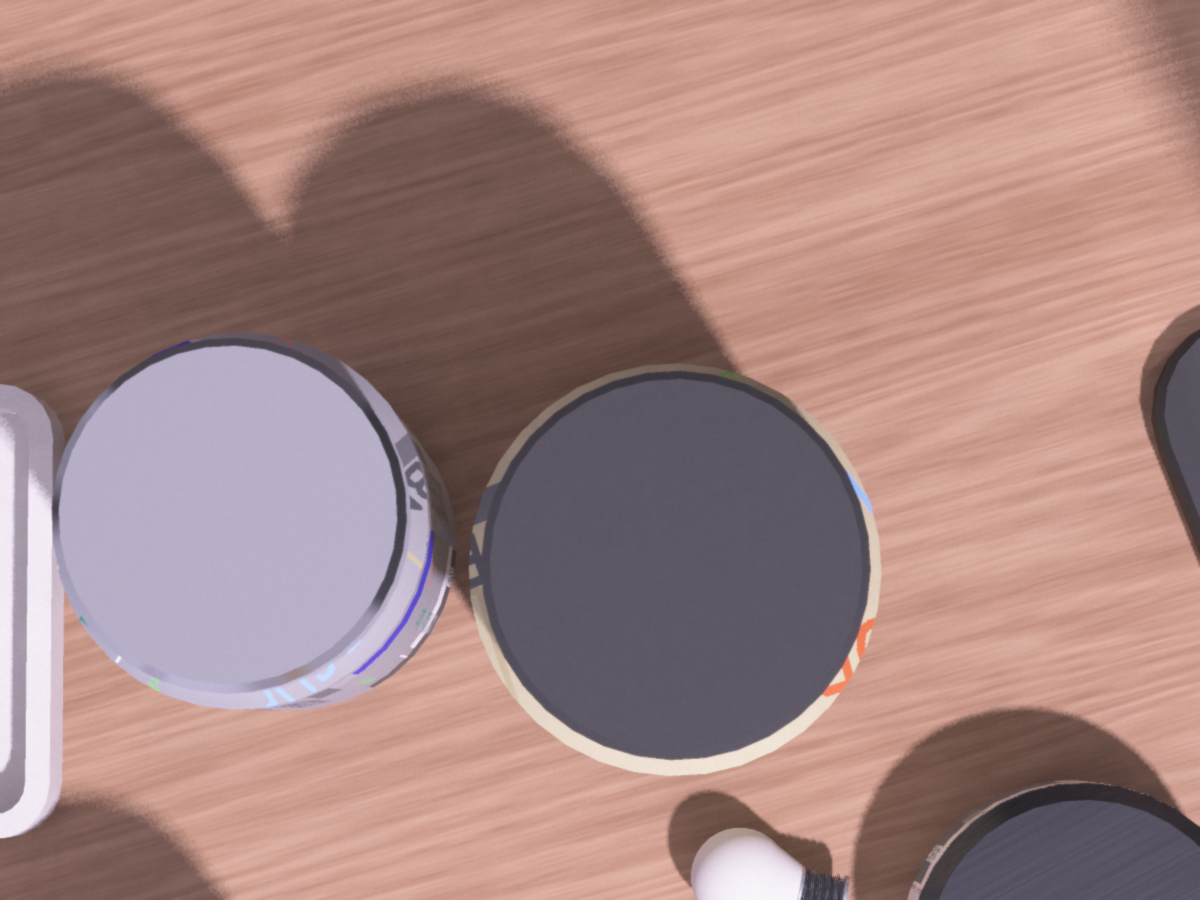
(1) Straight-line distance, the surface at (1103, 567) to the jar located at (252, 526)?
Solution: 238 millimeters
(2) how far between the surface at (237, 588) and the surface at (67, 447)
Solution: 48 millimeters
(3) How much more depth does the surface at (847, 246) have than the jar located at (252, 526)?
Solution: 135 millimeters
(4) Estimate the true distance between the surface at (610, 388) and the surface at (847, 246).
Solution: 156 millimeters
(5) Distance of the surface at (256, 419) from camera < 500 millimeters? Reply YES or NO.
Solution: NO
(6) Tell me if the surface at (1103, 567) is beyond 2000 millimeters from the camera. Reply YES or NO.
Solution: NO
